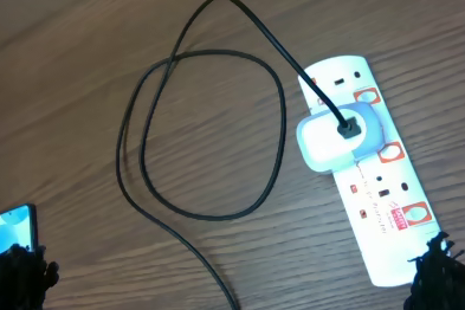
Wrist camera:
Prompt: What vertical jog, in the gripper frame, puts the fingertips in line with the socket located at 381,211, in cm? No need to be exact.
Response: The up/down offset of the socket located at 381,211 from the tool axis, in the end effector's frame, is 12 cm down.

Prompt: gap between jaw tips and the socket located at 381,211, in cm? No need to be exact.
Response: The socket located at 381,211 is located 26 cm from the end effector's fingertips.

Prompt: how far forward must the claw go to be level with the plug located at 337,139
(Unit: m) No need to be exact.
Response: In the pointing direction, the distance still to close between the jaws and the plug located at 337,139 is 0.21 m.

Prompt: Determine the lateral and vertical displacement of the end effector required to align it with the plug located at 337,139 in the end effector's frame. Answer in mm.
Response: The alignment correction needed for the plug located at 337,139 in the end effector's frame is 86 mm right and 68 mm down.

